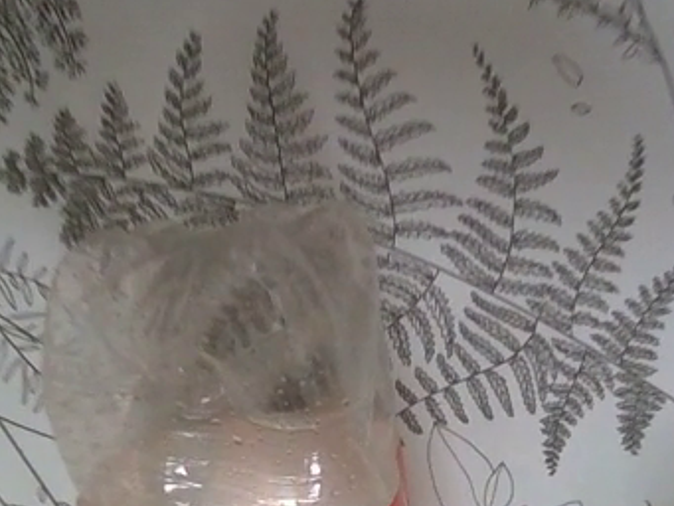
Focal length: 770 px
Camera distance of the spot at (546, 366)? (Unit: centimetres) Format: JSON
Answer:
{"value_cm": 17}
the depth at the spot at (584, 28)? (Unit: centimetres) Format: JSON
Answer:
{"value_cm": 18}
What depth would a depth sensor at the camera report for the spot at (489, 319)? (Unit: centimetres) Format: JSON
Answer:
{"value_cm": 17}
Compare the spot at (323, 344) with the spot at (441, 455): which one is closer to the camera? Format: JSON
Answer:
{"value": "spot at (323, 344)"}
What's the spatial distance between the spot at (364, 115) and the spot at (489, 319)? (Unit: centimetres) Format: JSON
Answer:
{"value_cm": 5}
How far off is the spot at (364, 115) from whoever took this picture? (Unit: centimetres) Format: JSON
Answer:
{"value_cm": 17}
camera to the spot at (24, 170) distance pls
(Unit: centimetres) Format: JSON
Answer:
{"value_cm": 17}
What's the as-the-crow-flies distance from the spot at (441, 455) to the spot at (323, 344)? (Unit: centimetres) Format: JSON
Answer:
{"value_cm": 6}
